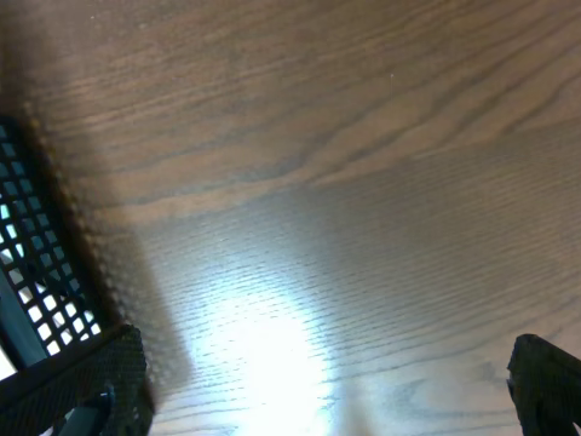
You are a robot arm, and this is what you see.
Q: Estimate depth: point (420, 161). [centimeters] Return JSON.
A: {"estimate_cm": 28.0}
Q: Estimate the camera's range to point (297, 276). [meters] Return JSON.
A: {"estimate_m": 0.305}
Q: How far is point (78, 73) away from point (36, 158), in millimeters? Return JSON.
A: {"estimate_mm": 69}
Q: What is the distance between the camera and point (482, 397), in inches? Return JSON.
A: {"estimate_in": 12.6}
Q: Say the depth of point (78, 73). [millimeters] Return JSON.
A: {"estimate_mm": 281}
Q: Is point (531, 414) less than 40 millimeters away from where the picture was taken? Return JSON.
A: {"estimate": false}
